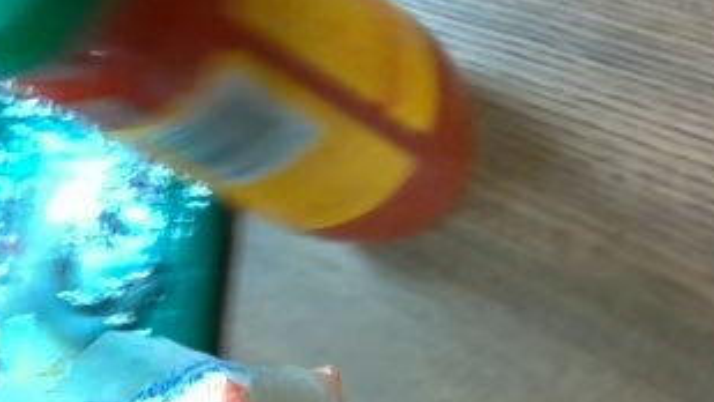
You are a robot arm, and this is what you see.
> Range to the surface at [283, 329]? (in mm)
238 millimetres
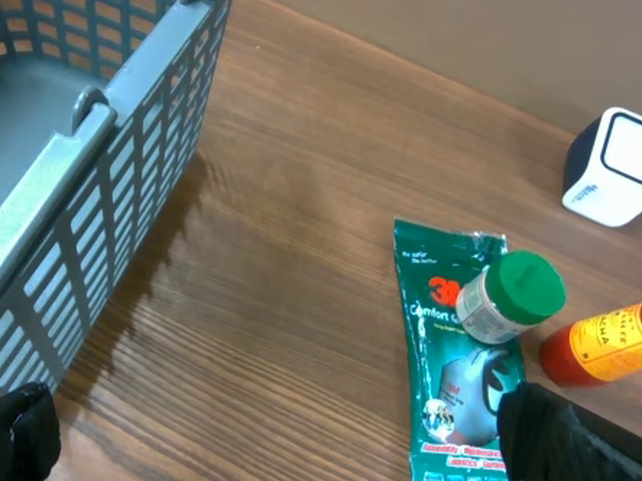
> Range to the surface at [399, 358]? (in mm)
464 millimetres
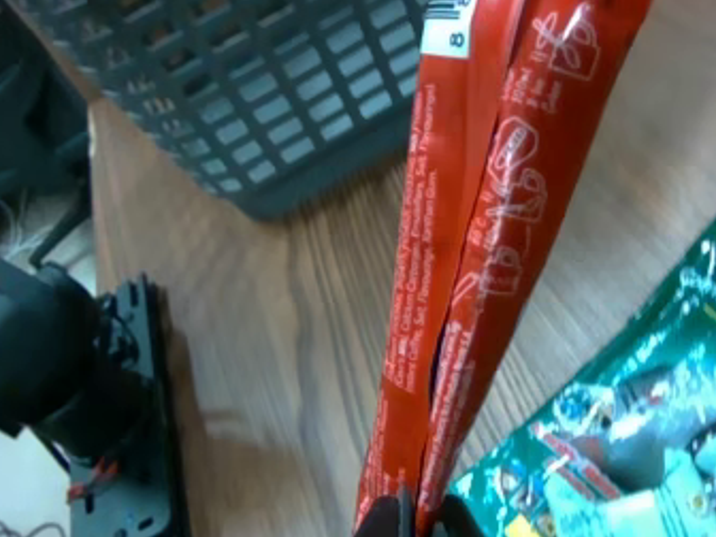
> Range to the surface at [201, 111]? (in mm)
512 millimetres
